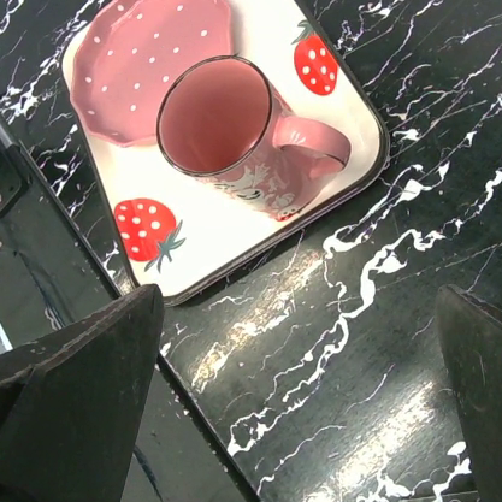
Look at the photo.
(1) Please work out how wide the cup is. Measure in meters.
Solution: 0.071 m, roughly.
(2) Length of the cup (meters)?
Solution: I'd say 0.137 m.
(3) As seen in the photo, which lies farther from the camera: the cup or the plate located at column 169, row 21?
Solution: Looks like the plate.
